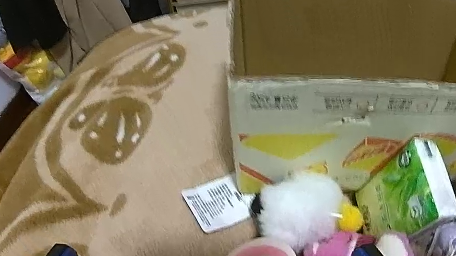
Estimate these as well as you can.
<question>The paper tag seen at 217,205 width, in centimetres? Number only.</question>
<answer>4.5</answer>
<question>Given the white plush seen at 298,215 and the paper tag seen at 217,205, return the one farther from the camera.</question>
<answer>paper tag</answer>
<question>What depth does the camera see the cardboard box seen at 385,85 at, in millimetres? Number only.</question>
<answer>149</answer>
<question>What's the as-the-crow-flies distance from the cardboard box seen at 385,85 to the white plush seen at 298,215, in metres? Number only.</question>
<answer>0.090</answer>
